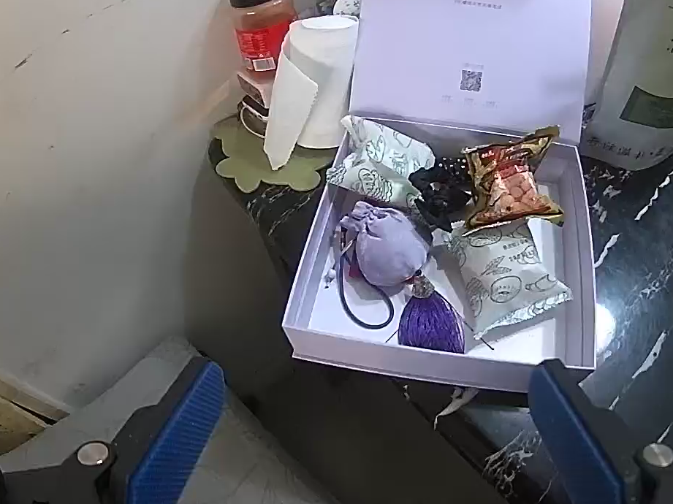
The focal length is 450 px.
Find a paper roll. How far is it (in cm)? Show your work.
Position in the image: (310, 83)
Opposite edges: (273, 87), (348, 98)
Apparent span = sqrt((348 - 273)**2 + (98 - 87)**2) = 76 px
Real span ~ 7.7 cm
Distance from the camera = focal length * real span / apparent span = 450 * 7.7 / 76 = 45.6 cm
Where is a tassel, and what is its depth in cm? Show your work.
Position in the image: (430, 323)
Opposite edges: (404, 307), (462, 321)
Apparent span = sqrt((462 - 404)**2 + (321 - 307)**2) = 60 px
Real span ~ 5.0 cm
Distance from the camera = focal length * real span / apparent span = 450 * 5.0 / 60 = 37.5 cm
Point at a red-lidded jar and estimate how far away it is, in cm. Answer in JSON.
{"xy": [262, 18], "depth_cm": 42.2}
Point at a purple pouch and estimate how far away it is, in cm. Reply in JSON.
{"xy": [383, 249], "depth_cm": 38.4}
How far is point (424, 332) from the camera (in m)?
0.357
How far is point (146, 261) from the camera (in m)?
0.580
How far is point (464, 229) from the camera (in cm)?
39.1
